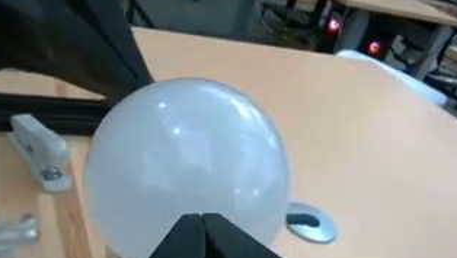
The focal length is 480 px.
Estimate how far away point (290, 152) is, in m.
0.75
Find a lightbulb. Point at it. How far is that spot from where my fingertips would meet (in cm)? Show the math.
Where the fingertips would meet: pixel (213, 234), depth: about 10.9 cm
Lightbulb: pixel (188, 152), depth: about 13.4 cm
Ahead = object depth - fingertip depth = 13.4 - 10.9 = 2.5 cm
Right of the fingertips: about -0.5 cm
Down from the fingertips: about -1.9 cm
Total distance = sqrt(ahead^2 + right^2 + down^2) = sqrt(2.5^2 + (-0.5)^2 + (-1.9)^2) = 3.2 cm
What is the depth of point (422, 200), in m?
0.72
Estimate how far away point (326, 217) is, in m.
0.61
